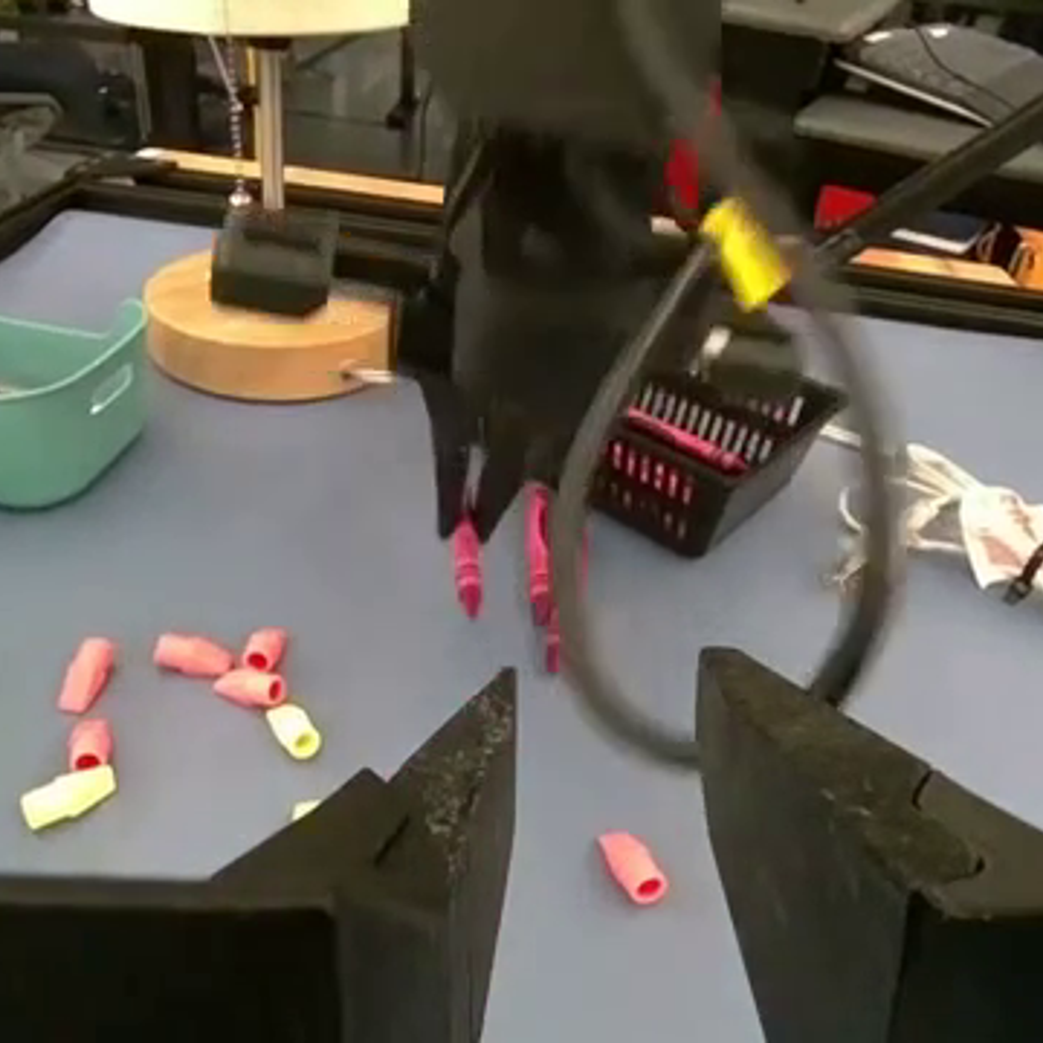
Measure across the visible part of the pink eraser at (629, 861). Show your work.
Real size ≈ 2.3 cm
Edges: (612, 832), (653, 902)
Apparent size = √((653 − 612)² + (902 − 832)²) = 81 px
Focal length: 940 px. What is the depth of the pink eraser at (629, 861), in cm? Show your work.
Depth = focal length × real size / apparent size = 940 × 2.3 / 81 = 26.7 cm
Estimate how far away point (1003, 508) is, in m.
0.390
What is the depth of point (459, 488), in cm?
32.1
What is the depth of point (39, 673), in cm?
31.5
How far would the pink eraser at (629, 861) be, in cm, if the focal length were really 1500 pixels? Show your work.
Depth = focal length × real size / apparent size = 1500 × 2.3 / 81 = 42.6 cm
